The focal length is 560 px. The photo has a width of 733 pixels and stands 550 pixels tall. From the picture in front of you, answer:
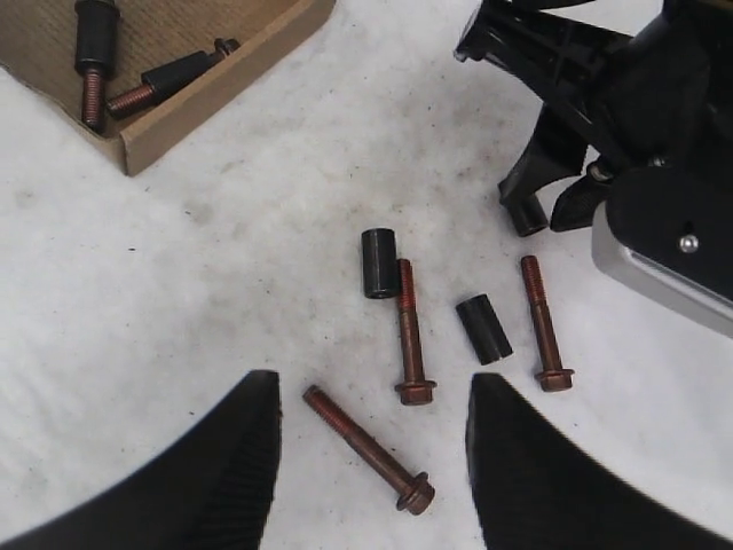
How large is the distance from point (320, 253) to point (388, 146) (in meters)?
0.078

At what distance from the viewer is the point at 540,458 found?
8.3cm

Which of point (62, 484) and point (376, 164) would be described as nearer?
point (62, 484)

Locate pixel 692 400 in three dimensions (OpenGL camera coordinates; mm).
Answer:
(182, -84, -319)

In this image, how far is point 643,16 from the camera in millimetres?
409

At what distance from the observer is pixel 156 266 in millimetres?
266

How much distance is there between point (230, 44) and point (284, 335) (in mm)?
153

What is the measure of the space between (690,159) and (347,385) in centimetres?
17.1

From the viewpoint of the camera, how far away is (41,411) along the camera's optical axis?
0.236m

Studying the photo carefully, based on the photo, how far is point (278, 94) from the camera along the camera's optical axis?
1.025 ft

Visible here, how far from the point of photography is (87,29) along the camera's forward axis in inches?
10.86

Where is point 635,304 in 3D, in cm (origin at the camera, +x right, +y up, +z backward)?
(15.5, -3.1, -33.0)

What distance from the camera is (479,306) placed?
0.944 feet

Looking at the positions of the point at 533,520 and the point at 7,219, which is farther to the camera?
the point at 7,219

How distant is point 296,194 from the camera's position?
296mm

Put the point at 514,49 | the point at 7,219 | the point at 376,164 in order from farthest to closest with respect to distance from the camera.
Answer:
the point at 376,164, the point at 7,219, the point at 514,49

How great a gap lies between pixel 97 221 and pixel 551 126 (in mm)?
206

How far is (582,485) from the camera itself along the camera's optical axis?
0.251 feet

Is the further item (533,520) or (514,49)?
(514,49)

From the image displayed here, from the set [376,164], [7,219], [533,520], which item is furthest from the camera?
[376,164]

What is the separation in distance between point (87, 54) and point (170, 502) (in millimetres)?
262

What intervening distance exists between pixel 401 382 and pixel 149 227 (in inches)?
5.62

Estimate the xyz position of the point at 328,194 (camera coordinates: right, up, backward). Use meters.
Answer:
(-0.021, 0.030, -0.301)
